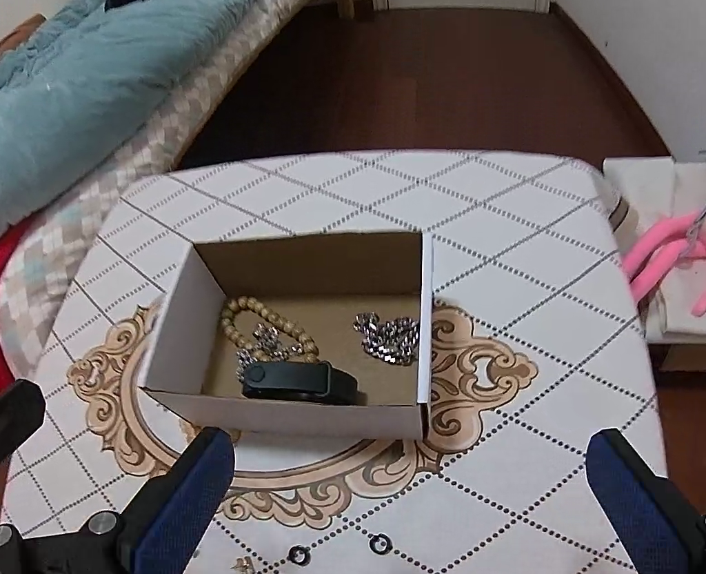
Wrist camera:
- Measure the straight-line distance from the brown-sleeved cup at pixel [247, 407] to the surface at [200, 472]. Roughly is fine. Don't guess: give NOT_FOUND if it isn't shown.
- NOT_FOUND
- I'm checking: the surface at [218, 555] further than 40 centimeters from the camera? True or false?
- False
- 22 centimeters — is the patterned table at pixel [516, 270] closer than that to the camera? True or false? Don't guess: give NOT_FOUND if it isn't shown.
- False
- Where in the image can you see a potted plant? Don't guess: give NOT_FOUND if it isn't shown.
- NOT_FOUND
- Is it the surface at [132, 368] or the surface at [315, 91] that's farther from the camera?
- The surface at [315, 91] is the more distant one.
